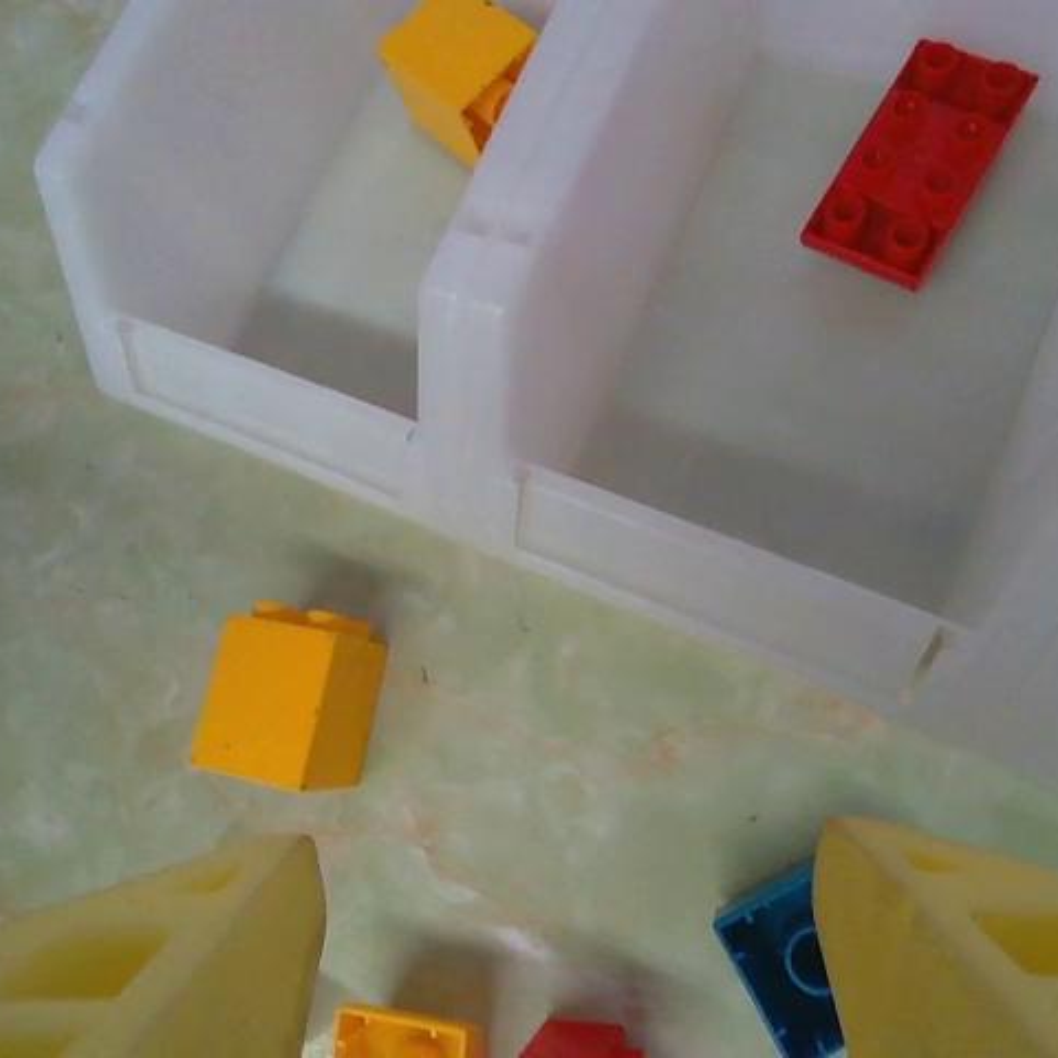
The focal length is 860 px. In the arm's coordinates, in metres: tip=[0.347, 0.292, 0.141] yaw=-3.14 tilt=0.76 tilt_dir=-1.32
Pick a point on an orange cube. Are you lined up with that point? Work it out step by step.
Orange cube: at (292, 695)
Going straight down, the gripper lands at: (685, 825)
Gap right in the picture ≈ -0.089 m
Gap up in the picture ≈ 0.032 m
Picture right, in the arm's axes = (cos(yaw), sin(yaw)) = (cos(-3.14), sin(-3.14)) = (-1.000, -0.002)
Picture up, in the arm's axes = (-sin(yaw), cos(yaw)) = (0.002, -1.000)
Move = gap right × picture right + gap up × picture up = -0.089 × (-1.000, -0.002) + 0.032 × (0.002, -1.000) = (0.089, -0.032) m
Target = tip + move = (0.347, 0.292) + (0.089, -0.032) = (0.436, 0.260) m
Distance to move = √(0.089² + (-0.032)²) = 0.095 m
Lined up (within 0.02 m)? 0.095 ≥ 0.02, so no
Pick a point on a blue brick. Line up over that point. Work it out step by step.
Blue brick: at (785, 955)
Going straight down, the gripper lands at: (685, 825)
Gap right in the picture ≈ 0.021 m
Gap up in the picture ≈ -0.025 m
Picture right, in the arm's axes = (cos(yaw), sin(yaw)) = (cos(-3.14), sin(-3.14)) = (-1.000, -0.002)
Picture up, in the arm's axes = (-sin(yaw), cos(yaw)) = (0.002, -1.000)
Move = gap right × picture right + gap up × picture up = 0.021 × (-1.000, -0.002) + (-0.025) × (0.002, -1.000) = (-0.021, 0.025) m
Target = tip + move = (0.347, 0.292) + (-0.021, 0.025) = (0.326, 0.317) m
Distance to move = √((-0.021)² + 0.025²) = 0.033 m
Already lined up (within 0.02 m)? 0.033 ≥ 0.02, so no
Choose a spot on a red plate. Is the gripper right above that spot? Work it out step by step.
Red plate: at (920, 162)
Going straight down, the gripper lands at: (685, 825)
Gap right in the picture ≈ 0.071 m
Gap up in the picture ≈ 0.157 m
Picture right, in the arm's axes = (cos(yaw), sin(yaw)) = (cos(-3.14), sin(-3.14)) = (-1.000, -0.002)
Picture up, in the arm's axes = (-sin(yaw), cos(yaw)) = (0.002, -1.000)
Move = gap right × picture right + gap up × picture up = 0.071 × (-1.000, -0.002) + 0.157 × (0.002, -1.000) = (-0.071, -0.157) m
Target = tip + move = (0.347, 0.292) + (-0.071, -0.157) = (0.276, 0.135) m
Distance to move = √((-0.071)² + (-0.157)²) = 0.172 m
Lined up (within 0.02 m)? 0.172 ≥ 0.02, so no
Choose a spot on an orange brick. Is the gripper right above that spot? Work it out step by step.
Orange brick: at (459, 54)
Going straight down, the gripper lands at: (685, 825)
Gap right in the picture ≈ -0.046 m
Gap up in the picture ≈ 0.207 m
Picture right, in the arm's axes = (cos(yaw), sin(yaw)) = (cos(-3.14), sin(-3.14)) = (-1.000, -0.002)
Picture up, in the arm's axes = (-sin(yaw), cos(yaw)) = (0.002, -1.000)
Move = gap right × picture right + gap up × picture up = -0.046 × (-1.000, -0.002) + 0.207 × (0.002, -1.000) = (0.046, -0.207) m
Target = tip + move = (0.347, 0.292) + (0.046, -0.207) = (0.393, 0.085) m
Distance to move = √(0.046² + (-0.207)²) = 0.212 m
Lined up (within 0.02 m)? 0.212 ≥ 0.02, so no
